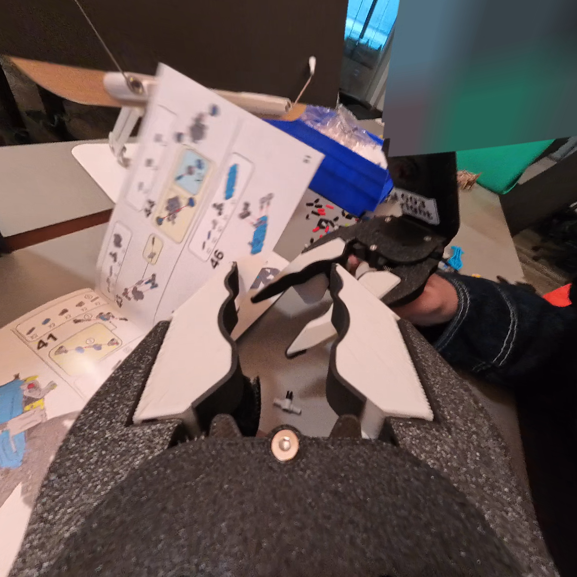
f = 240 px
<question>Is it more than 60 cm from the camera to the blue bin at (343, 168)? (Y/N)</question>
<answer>N</answer>
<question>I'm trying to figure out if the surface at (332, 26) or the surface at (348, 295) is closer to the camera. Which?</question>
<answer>The surface at (348, 295) is closest.</answer>
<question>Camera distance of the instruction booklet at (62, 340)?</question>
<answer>It's roughly 17.2 cm from the lens.</answer>
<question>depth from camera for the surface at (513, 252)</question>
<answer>It's about 65.8 cm away.</answer>
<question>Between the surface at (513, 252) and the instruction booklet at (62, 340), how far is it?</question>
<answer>It's about 92.2 cm.</answer>
